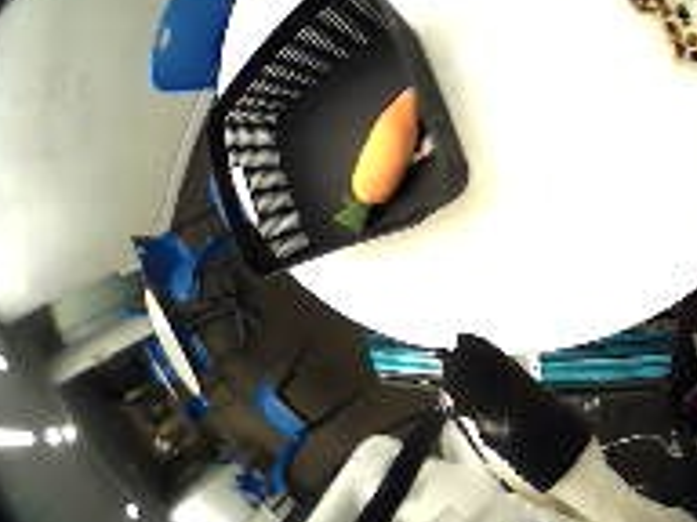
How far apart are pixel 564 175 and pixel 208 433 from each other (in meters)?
7.80

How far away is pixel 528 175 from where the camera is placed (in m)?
0.26

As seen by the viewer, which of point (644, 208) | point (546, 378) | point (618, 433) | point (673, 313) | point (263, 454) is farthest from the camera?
point (263, 454)

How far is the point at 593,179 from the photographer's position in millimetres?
212

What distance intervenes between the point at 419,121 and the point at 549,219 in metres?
0.21

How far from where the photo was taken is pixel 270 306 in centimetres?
244.6

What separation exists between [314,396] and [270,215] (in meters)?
2.41

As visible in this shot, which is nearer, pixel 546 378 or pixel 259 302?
pixel 546 378

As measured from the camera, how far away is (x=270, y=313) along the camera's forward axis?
8.162 feet

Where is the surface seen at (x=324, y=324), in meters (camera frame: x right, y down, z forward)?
(-0.183, 0.460, 2.031)

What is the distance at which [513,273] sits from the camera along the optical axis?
1.003ft

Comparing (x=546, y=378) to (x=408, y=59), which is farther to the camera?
(x=546, y=378)

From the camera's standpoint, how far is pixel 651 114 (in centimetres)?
14.5

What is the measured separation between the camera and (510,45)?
8.94 inches

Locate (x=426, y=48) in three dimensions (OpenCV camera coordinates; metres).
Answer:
(0.084, -0.281, 0.293)

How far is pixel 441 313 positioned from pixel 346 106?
1.157ft

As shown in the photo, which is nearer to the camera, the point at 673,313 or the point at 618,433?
the point at 673,313

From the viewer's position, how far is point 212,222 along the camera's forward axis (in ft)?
8.85

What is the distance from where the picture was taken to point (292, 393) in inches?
108.21

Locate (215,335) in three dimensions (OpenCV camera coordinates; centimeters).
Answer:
(-179.6, 96.4, 358.3)

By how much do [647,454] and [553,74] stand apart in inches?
74.23

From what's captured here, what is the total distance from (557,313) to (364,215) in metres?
0.30

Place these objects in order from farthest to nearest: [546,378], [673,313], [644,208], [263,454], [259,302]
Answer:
[263,454] > [259,302] > [546,378] > [673,313] > [644,208]
